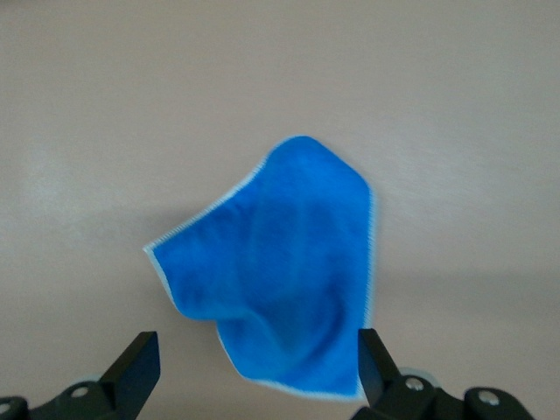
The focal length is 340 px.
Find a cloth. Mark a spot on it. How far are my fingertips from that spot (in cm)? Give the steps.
Where the fingertips would meet: at (259, 334), depth ≈ 16.4 cm
Cloth: at (273, 262), depth ≈ 28.3 cm
Forward = object depth - fingertip depth = 28.3 - 16.4 = 11.9 cm
Right of the fingertips ≈ 0.4 cm
Down from the fingertips ≈ -1.7 cm
Total distance = √(forward² + right² + down²) = √(11.9² + 0.4² + (-1.7)²) = 12.0 cm
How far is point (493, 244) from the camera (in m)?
0.280
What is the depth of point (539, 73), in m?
0.272
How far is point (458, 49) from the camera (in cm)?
27.9
